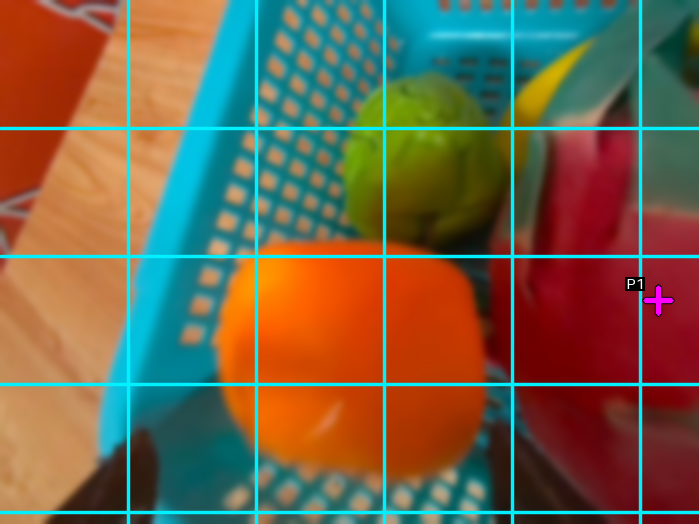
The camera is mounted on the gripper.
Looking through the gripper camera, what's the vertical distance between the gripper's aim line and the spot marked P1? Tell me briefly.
Move 0.024 m up.
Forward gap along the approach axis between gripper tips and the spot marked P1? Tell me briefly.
0.018 m more.
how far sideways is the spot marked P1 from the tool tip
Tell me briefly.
It's 0.082 m right.
